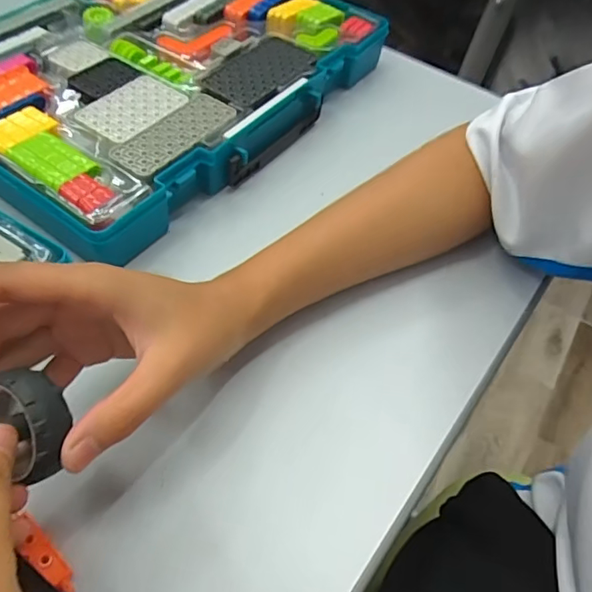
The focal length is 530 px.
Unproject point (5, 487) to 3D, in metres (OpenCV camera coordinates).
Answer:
(-0.106, 0.070, 0.181)

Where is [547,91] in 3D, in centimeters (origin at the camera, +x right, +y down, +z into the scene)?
(14.9, -12.1, 33.5)

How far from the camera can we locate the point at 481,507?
417mm

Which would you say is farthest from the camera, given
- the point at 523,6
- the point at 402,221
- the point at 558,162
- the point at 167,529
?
the point at 523,6

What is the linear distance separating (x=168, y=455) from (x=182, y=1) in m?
0.42

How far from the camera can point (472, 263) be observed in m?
0.39

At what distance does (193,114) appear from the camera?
15.70 inches

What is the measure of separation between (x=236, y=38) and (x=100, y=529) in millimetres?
408

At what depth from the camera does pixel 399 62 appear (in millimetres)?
539

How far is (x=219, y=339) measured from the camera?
0.867ft

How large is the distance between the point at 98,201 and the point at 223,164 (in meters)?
0.10

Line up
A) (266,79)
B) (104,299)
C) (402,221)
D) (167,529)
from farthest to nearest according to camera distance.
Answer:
(266,79), (402,221), (167,529), (104,299)

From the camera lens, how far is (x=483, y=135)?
13.94 inches

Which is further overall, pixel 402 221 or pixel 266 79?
pixel 266 79

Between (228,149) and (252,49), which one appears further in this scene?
(252,49)

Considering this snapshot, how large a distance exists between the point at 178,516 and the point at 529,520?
27.2 centimetres

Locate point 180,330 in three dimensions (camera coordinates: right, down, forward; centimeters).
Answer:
(-5.6, 1.7, 24.9)

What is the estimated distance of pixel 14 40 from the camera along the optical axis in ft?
1.42

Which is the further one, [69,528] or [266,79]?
[266,79]

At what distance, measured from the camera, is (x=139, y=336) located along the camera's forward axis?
0.24 meters

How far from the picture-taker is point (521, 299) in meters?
0.38

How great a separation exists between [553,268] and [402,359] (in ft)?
0.37

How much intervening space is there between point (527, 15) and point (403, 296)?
0.92 m
